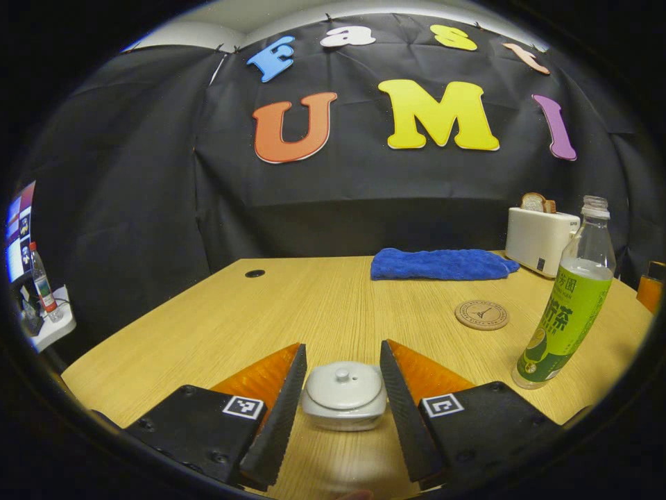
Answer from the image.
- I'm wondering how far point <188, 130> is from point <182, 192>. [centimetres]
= 30.3
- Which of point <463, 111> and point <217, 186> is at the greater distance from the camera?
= point <217, 186>
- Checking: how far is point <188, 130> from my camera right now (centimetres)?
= 62.3
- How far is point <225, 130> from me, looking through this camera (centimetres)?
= 65.2
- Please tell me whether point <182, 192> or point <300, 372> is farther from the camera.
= point <182, 192>
